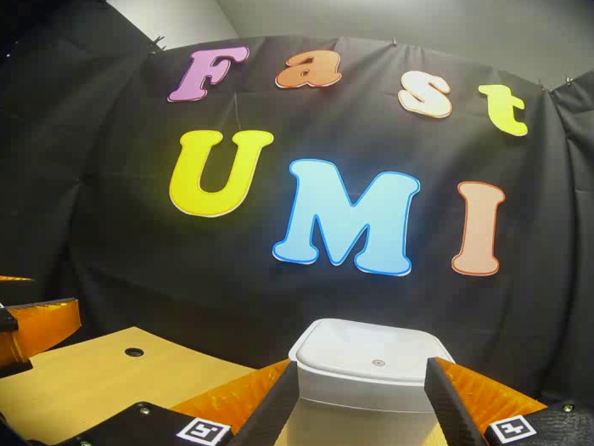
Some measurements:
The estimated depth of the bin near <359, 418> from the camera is 210 millimeters.
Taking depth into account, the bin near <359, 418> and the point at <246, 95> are 908 millimeters apart.
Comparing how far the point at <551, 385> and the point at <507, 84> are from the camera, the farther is the point at <507, 84>.
